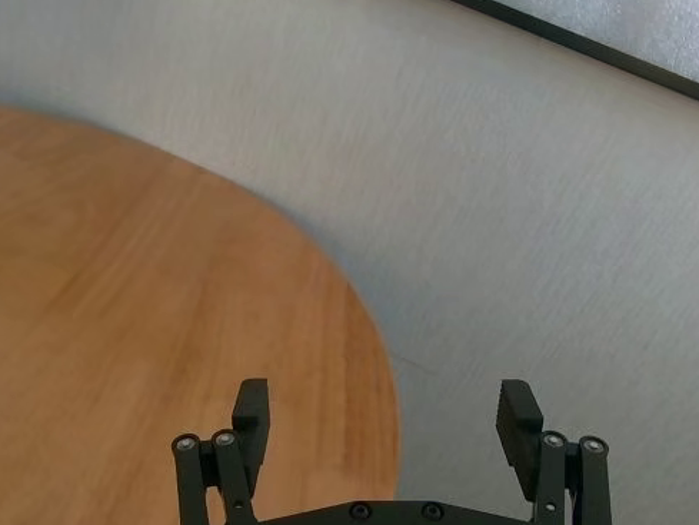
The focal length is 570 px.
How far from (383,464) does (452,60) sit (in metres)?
0.339

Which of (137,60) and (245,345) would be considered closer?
(245,345)

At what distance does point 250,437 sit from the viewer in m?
0.149

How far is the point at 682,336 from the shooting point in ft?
1.760

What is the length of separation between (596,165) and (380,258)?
8.73 inches

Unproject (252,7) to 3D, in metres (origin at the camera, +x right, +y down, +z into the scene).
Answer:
(-0.090, -0.235, 0.511)

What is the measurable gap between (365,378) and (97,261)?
20.9 centimetres

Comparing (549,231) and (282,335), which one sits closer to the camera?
(282,335)

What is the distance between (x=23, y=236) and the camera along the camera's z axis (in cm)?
39.8

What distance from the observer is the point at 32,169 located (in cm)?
47.6

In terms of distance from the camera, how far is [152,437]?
29.8 centimetres

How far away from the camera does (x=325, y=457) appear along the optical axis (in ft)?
1.069

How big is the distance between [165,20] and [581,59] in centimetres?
38.4

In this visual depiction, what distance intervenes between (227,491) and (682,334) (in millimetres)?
535

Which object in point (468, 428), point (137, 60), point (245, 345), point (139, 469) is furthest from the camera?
point (468, 428)

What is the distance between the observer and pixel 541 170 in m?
0.507

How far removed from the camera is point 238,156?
0.577 metres

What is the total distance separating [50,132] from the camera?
1.783 ft

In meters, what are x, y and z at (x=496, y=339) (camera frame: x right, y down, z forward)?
(0.153, 0.080, 0.588)

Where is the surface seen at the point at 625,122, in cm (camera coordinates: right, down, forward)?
(23.3, -11.9, 47.2)

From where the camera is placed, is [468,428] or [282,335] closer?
[282,335]

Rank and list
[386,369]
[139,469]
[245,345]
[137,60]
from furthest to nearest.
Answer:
[137,60] > [386,369] > [245,345] > [139,469]

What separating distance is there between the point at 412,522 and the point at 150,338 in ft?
0.927
